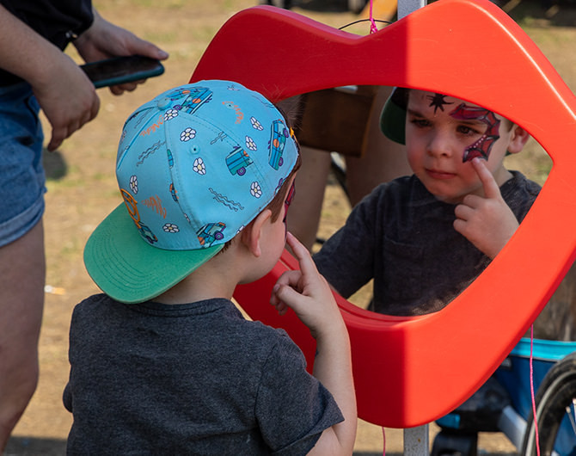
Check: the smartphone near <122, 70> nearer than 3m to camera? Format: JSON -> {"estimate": true}
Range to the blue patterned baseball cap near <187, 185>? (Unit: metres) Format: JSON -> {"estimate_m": 1.15}
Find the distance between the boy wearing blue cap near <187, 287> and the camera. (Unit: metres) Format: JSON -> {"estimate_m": 1.21}
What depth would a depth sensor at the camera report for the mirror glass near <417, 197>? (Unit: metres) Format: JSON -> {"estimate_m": 1.33}
